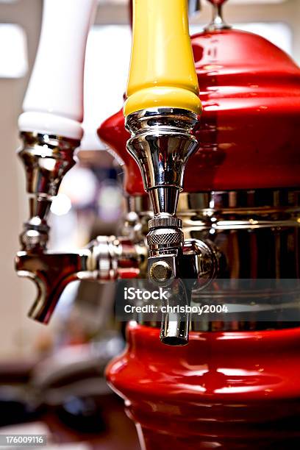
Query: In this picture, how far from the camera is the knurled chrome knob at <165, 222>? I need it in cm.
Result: 59.7 centimeters
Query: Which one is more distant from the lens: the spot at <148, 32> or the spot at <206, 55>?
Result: The spot at <206, 55>
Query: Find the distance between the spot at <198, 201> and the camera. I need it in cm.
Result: 67.5 centimeters
